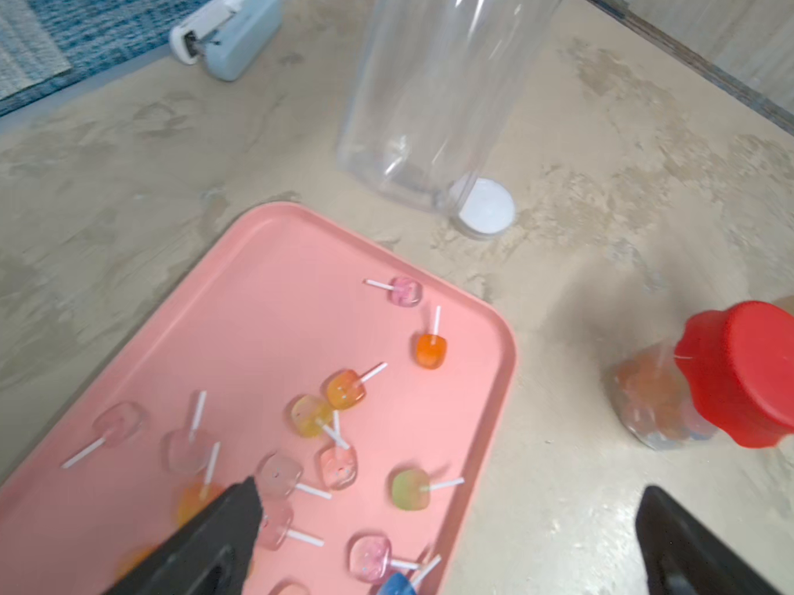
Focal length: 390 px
The fingertips would come level with the pink tray near (271, 316) after a forward move of 16.1 cm.
The approach-axis offset between the TCP and the stapler near (229, 29) is 33.3 cm.
Compared with the fingertips, the stapler near (229, 29) sits off to the side by 18.9 cm to the left.
Looking through the wrist camera, the vertical separation between the gripper's forward line and the stapler near (229, 29) is 12.1 cm up.
Relative to the end effector, the pink tray near (271, 316) falls on the left.
The lateral offset of the red lid near (751, 360) from the gripper fingertips is 14.7 cm to the right.
The approach depth from the fingertips to the red lid near (751, 360) is about 9.1 cm.
